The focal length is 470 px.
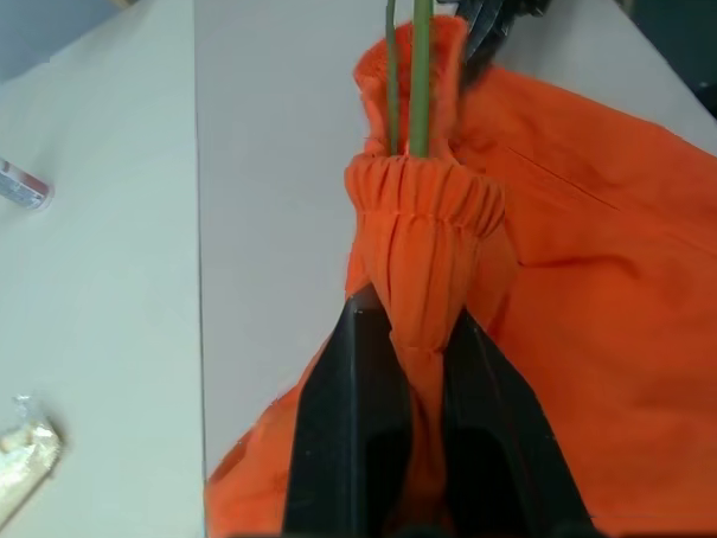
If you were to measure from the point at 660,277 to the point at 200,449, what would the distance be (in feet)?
0.960

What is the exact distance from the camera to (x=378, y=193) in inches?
2.72

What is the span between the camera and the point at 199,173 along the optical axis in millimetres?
445

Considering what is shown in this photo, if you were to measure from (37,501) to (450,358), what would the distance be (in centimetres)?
42.8

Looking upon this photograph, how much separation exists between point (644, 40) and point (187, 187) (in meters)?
0.382

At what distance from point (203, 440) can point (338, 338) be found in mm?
293

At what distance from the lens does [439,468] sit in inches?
2.55

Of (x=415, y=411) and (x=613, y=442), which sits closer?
(x=415, y=411)

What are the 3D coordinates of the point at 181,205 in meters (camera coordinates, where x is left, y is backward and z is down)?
(0.165, -0.435, -0.059)

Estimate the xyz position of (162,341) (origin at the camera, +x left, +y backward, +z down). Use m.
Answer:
(0.157, -0.373, 0.059)

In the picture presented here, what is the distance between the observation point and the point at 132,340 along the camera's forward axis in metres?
0.388

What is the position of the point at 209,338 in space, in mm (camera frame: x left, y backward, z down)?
(114, -355, 53)

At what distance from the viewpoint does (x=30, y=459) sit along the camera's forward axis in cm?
35.6

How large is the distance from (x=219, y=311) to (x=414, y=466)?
32.0 cm

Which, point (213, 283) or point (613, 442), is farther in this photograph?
point (213, 283)

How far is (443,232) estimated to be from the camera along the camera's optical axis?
6.7 centimetres

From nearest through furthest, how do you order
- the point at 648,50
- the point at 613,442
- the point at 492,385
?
the point at 492,385
the point at 613,442
the point at 648,50

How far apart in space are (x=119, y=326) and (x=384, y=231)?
398 mm

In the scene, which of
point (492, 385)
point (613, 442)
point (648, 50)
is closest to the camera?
point (492, 385)

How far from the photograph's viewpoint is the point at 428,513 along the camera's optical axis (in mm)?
63

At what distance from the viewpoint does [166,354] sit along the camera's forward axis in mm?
365

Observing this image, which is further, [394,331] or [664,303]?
[664,303]

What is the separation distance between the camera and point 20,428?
1.214 feet
